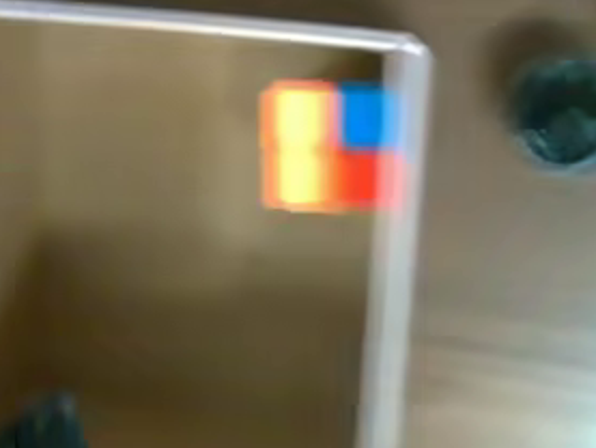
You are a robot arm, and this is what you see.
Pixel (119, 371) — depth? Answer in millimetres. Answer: 380
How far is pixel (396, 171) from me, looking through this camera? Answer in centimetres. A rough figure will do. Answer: 24
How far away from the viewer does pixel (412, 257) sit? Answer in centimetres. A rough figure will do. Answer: 34
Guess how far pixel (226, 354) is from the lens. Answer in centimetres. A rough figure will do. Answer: 37
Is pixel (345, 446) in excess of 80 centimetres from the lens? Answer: No.
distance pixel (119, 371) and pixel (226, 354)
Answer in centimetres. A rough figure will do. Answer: 6
